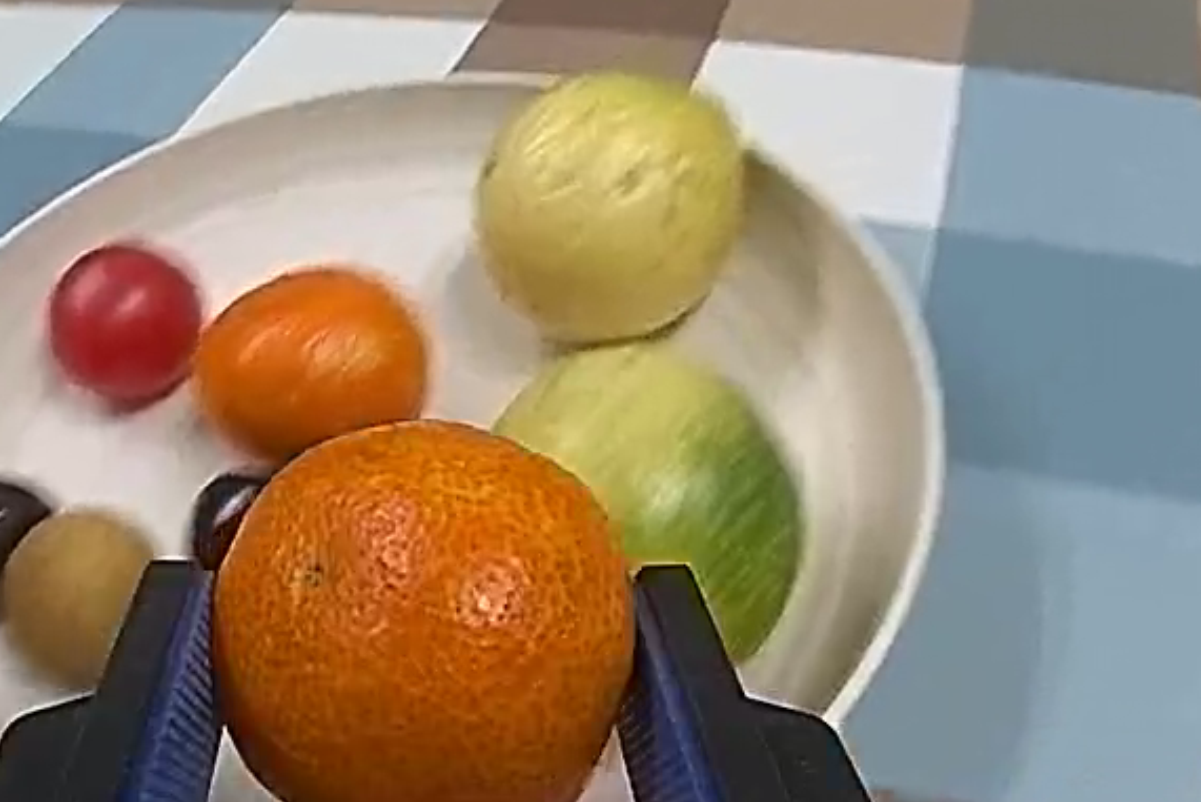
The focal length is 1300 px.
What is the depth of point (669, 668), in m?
0.102
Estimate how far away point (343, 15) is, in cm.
39.3
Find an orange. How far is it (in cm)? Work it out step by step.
Pixel: (419, 588)
Edges: (215, 637), (632, 637)
Span in pixels = 632 - 215 = 417 px
Real span ≈ 3.8 cm
Depth = focal length * real span / span in pixels = 1300 * 3.8 / 417 = 11.8 cm
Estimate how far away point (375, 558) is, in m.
0.110
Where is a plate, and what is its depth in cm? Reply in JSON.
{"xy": [360, 179], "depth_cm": 30.2}
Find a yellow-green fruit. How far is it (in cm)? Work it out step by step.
Pixel: (606, 209)
Edges: (476, 209), (741, 209)
Span in pixels = 741 - 476 = 265 px
Real span ≈ 4.9 cm
Depth = focal length * real span / span in pixels = 1300 * 4.9 / 265 = 24.0 cm
